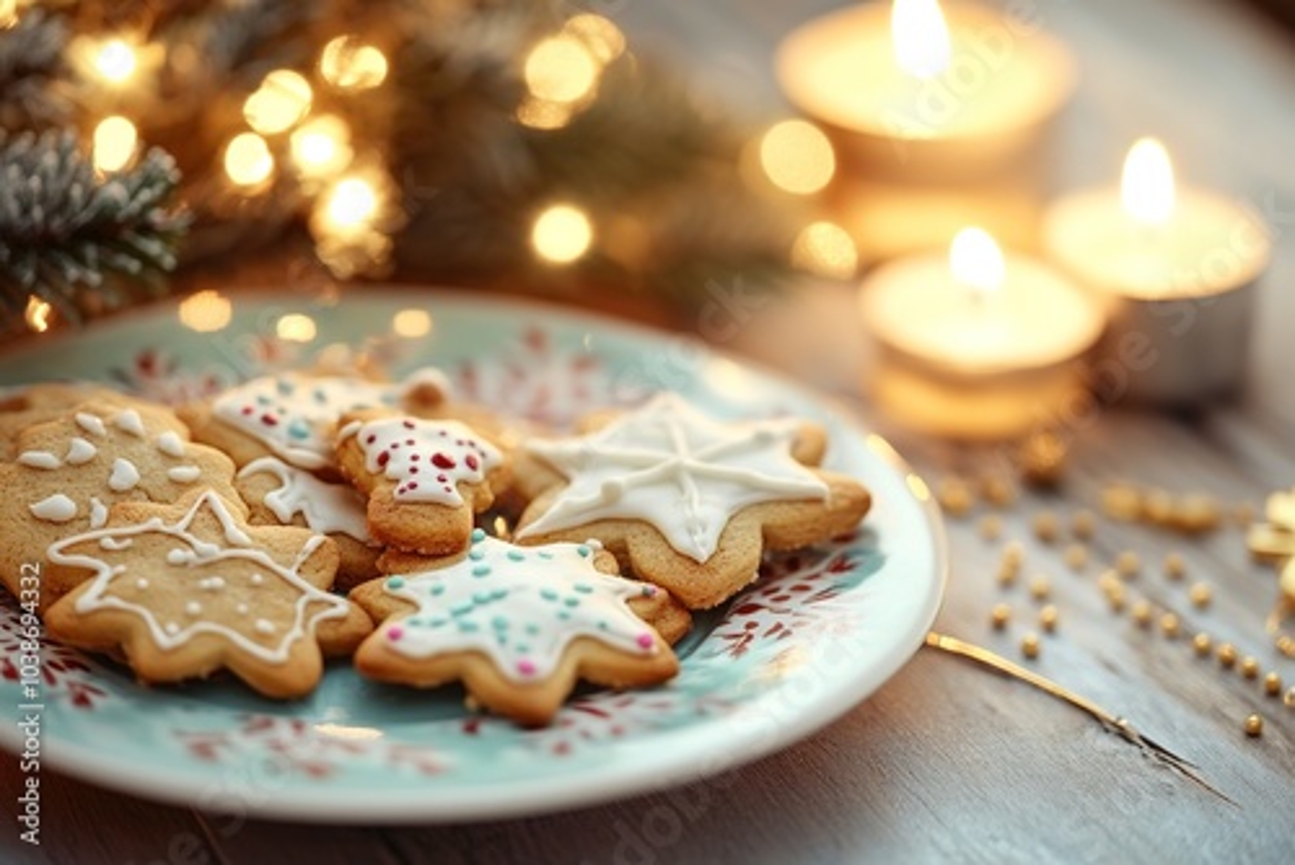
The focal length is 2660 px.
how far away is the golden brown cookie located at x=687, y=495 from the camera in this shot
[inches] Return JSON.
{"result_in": 21.4}

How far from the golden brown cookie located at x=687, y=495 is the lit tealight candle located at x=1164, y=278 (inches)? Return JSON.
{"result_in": 6.5}

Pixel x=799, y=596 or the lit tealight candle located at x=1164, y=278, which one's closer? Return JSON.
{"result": "pixel x=799, y=596"}

